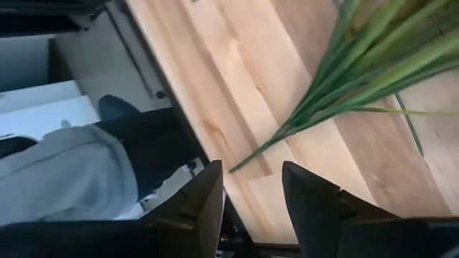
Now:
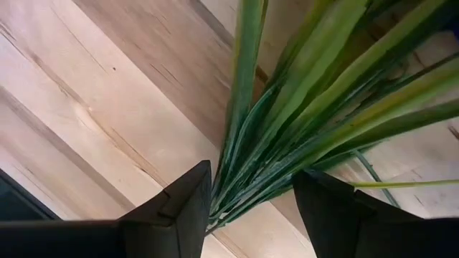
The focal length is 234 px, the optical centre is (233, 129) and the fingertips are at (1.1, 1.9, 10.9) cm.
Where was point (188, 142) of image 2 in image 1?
[293, 72]
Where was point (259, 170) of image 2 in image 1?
[335, 91]
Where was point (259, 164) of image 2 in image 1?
[336, 87]
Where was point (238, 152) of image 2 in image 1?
[321, 78]
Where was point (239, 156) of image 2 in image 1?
[321, 80]
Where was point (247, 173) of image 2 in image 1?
[322, 91]
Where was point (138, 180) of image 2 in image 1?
[252, 96]
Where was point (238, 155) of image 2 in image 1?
[321, 79]
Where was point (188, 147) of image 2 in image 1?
[292, 75]
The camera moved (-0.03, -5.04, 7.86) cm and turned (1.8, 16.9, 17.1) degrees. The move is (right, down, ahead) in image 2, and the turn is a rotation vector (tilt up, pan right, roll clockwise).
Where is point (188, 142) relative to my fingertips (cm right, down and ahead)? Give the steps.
Match in image 1: (293, 72)
Lens distortion: small
Without the rotation = (293, 72) rotated by (-1.8, -16.9, -17.1) degrees = (206, 76)
Disparity in y = 76 − 142 = -66 px
Pixels from centre = 76 − 129 = -53 px
Depth = (focal length × move down − pixels from centre × move ahead) ÷ disparity = (234 × (-5.04) − (-53) × 7.86) ÷ (-66) = (-1179.36 − (-416.58)) ÷ (-66) = -762.78 ÷ (-66) = 11.6 cm
Right of the camera = (x − centre x) × depth ÷ focal length = (188 − 233) × 11.6 ÷ 234 = -2.2 cm
Down from the camera = (y − centre y) × depth ÷ focal length = (142 − 129) × 11.6 ÷ 234 = 0.6 cm
From the fingertips = (right, down, depth) − fingertips = (-2.2, 0.6, 11.6) − (1.1, 1.9, 10.9) = (-3.3, -1.3, 0.7) cm
Would the fingertips close on that exact spot? maybe
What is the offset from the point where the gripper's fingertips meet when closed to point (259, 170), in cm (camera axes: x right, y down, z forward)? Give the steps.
Match in image 1: (335, 91)
Lens distortion: small
Without the rotation = (335, 91) rotated by (-1.8, -16.9, -17.1) degrees = (248, 85)
Disparity in y = 85 − 170 = -85 px
Pixels from centre = 85 − 129 = -44 px
Depth = (focal length × move down − pixels from centre × move ahead) ÷ disparity = (234 × (-5.04) − (-44) × 7.86) ÷ (-85) = (-1179.36 − (-345.84)) ÷ (-85) = -833.52 ÷ (-85) = 9.8 cm
Right of the camera = (x − centre x) × depth ÷ focal length = (259 − 233) × 9.8 ÷ 234 = 1.1 cm
Down from the camera = (y − centre y) × depth ÷ focal length = (170 − 129) × 9.8 ÷ 234 = 1.7 cm
From the fingertips = (right, down, depth) − fingertips = (1.1, 1.7, 9.8) − (1.1, 1.9, 10.9) = (0.0, -0.2, -1.1) cm
Would the fingertips close on that exact spot? yes
